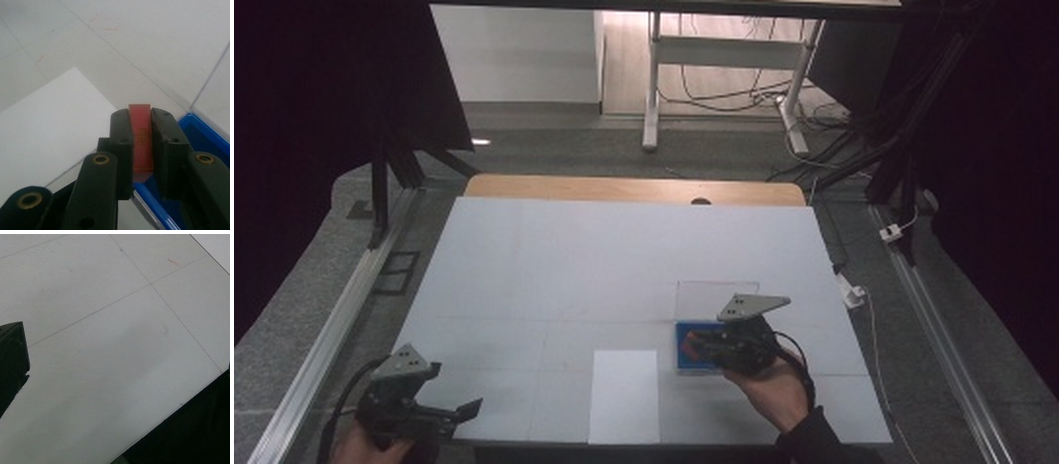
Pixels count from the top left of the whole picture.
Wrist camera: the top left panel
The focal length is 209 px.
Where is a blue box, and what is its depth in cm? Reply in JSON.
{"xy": [225, 153], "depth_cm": 16.4}
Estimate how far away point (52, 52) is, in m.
0.28
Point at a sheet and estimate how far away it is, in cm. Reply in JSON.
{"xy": [34, 144], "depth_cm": 20.6}
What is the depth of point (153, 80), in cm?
23.2
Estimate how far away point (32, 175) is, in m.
0.19
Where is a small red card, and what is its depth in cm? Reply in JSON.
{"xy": [141, 139], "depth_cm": 9.6}
